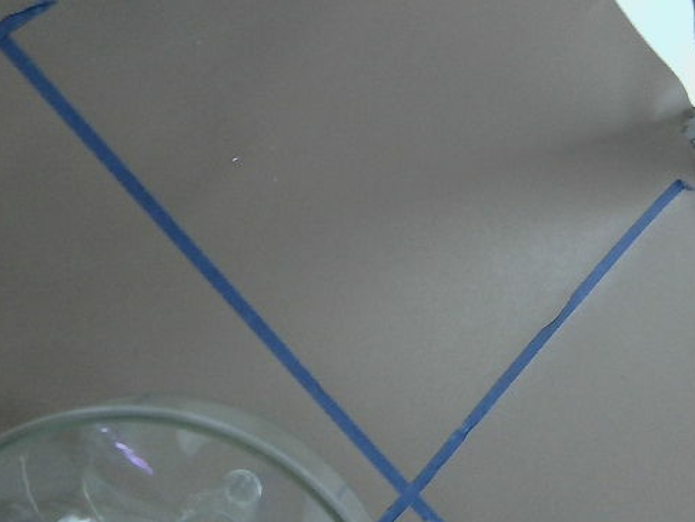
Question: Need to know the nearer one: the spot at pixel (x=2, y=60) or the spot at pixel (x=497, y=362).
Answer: The spot at pixel (x=2, y=60)

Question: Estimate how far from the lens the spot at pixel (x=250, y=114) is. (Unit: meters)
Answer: 0.45 m

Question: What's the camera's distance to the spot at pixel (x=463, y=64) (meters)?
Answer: 0.50 m

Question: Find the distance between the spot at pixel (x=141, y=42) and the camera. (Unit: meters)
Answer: 0.43 m

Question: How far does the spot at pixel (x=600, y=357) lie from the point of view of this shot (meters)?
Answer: 0.51 m

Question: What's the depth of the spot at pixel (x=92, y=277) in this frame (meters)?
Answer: 0.40 m

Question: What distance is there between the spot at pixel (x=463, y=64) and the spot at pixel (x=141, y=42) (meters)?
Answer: 0.23 m

